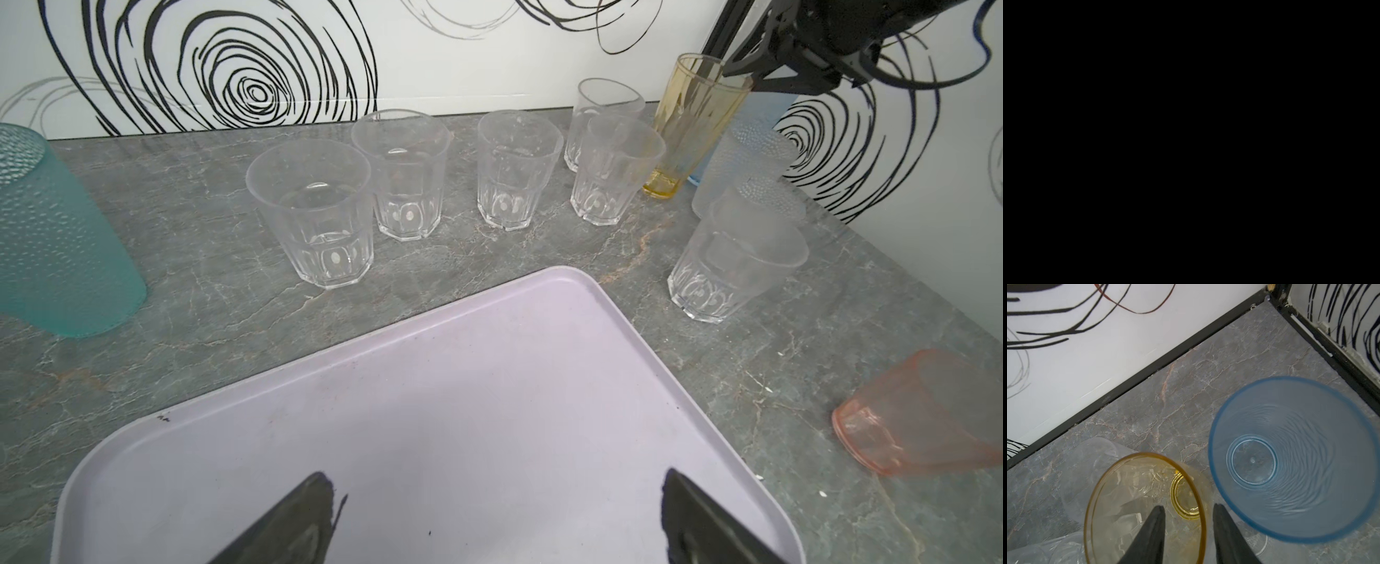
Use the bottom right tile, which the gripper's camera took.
Estimate the camera's range to the spot at x=1180, y=395. Reply in plain English. -> Around 268 mm.
How far back from the lens is the spot at x=1114, y=405? Reply in plain English. -> It's about 294 mm away.
Estimate the camera's range to the spot at x=1235, y=374. Reply in plain English. -> 254 mm, roughly.
